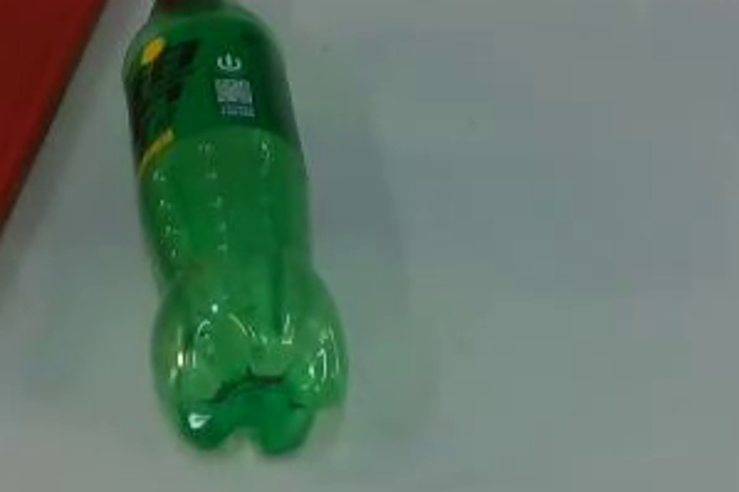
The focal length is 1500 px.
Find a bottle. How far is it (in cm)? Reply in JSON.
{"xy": [250, 349], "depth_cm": 45.8}
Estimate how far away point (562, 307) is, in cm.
52.8
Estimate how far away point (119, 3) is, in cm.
64.3
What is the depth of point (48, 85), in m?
0.594
